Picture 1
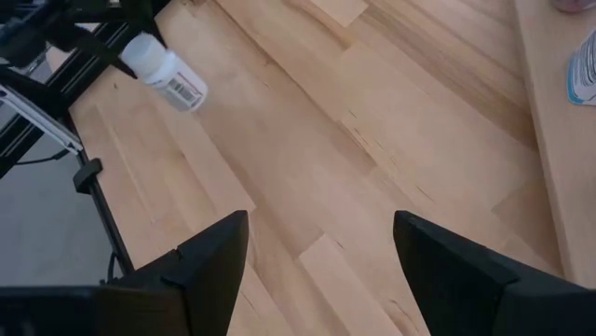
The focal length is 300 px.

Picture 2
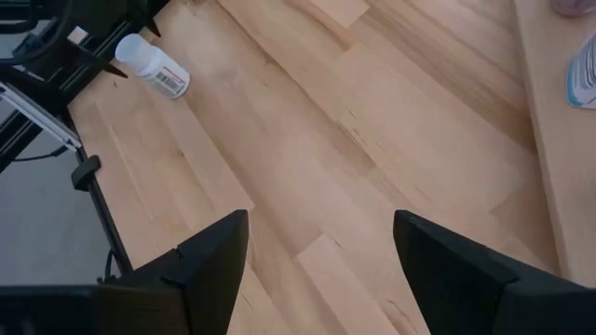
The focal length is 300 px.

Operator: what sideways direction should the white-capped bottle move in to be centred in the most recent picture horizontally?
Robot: right
